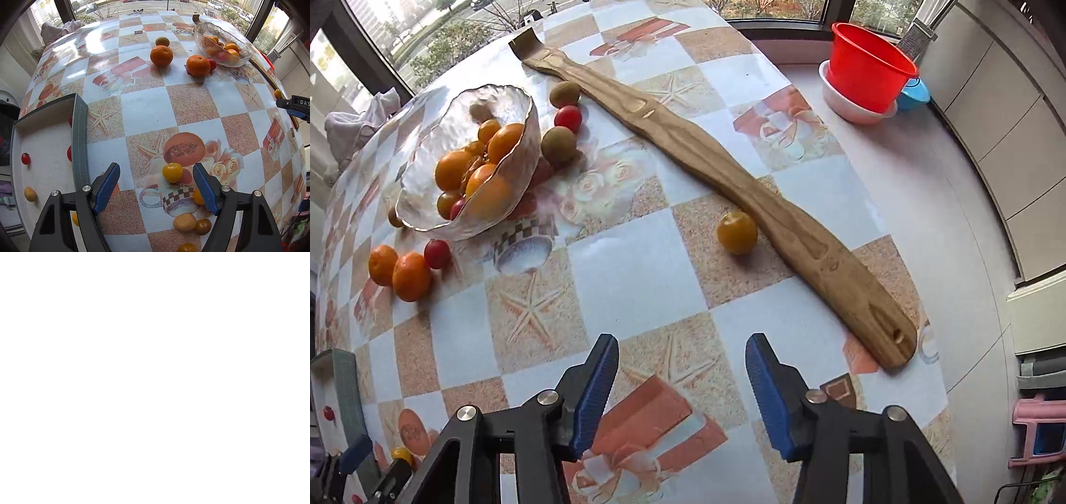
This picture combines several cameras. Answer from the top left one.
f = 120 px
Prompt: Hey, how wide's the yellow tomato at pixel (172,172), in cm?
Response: That'd be about 2.1 centimetres.

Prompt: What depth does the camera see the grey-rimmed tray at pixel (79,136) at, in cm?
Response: Around 12.1 centimetres.

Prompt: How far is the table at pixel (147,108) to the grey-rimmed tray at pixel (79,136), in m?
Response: Close to 0.093 metres.

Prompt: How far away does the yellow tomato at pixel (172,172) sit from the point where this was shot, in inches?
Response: Close to 4.6 inches.

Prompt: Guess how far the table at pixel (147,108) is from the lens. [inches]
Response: Somewhere near 6.1 inches.

